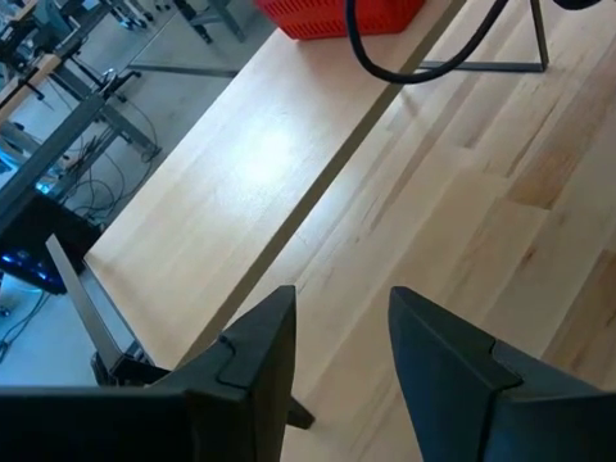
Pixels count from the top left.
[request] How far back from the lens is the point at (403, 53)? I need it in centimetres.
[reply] 28.1 cm
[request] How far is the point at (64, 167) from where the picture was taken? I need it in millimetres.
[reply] 2655 mm
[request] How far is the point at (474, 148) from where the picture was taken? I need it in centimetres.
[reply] 39.3 cm
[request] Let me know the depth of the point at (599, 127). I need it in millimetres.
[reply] 335 mm
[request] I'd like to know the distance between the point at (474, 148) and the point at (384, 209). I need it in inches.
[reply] 4.0 in
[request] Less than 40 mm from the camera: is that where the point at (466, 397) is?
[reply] no
